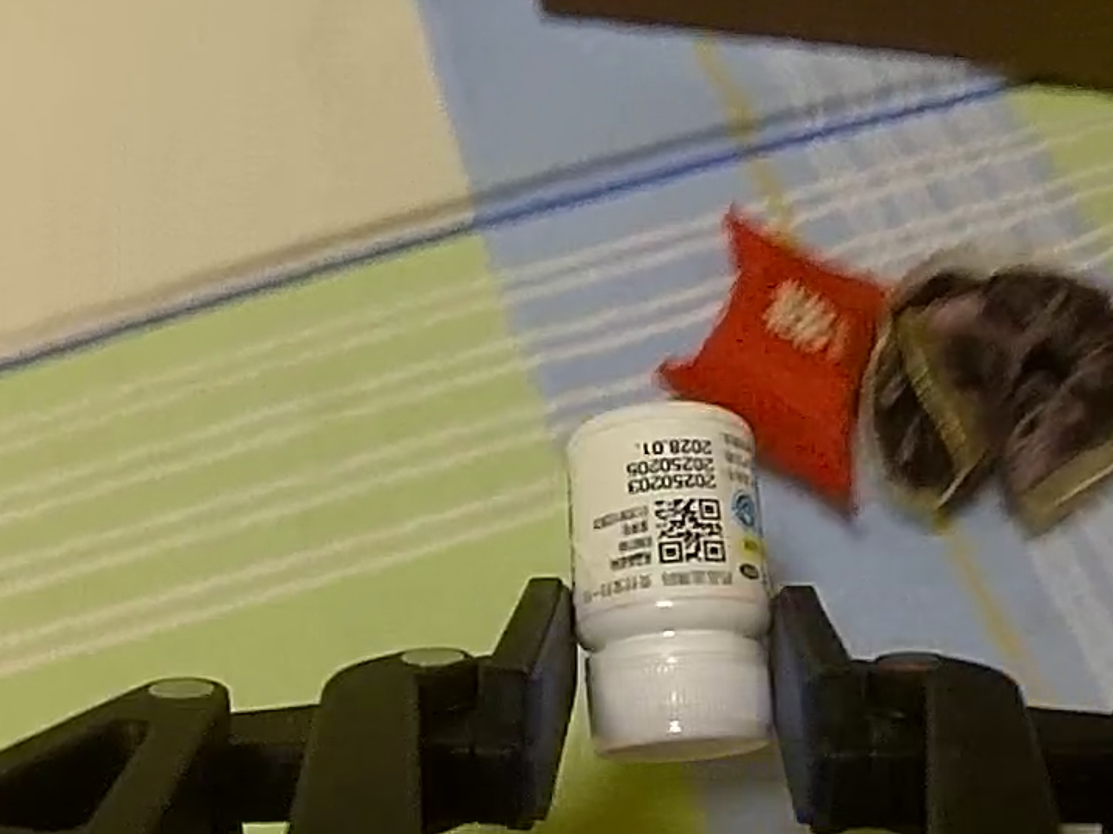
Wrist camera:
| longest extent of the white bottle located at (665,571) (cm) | 4.7 |
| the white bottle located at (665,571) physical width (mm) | 25 |
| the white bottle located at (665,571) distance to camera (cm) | 14.3 |
